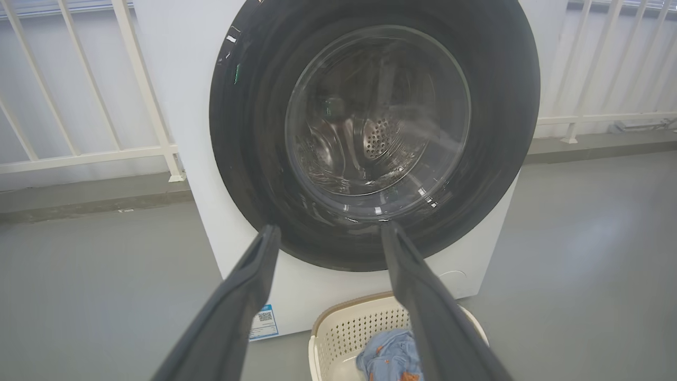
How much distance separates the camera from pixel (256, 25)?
28.6 centimeters
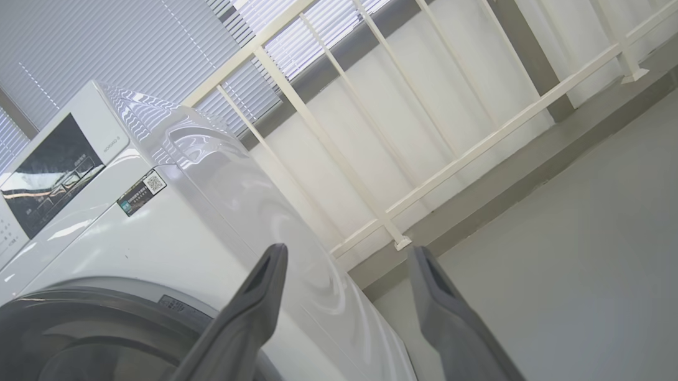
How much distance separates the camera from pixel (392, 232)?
118.8 centimeters
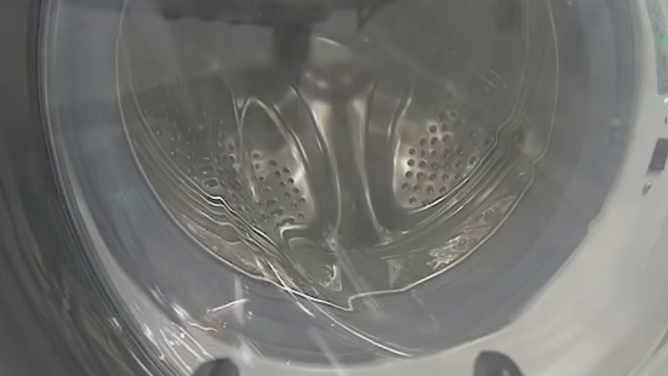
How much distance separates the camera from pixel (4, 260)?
31.8 centimeters
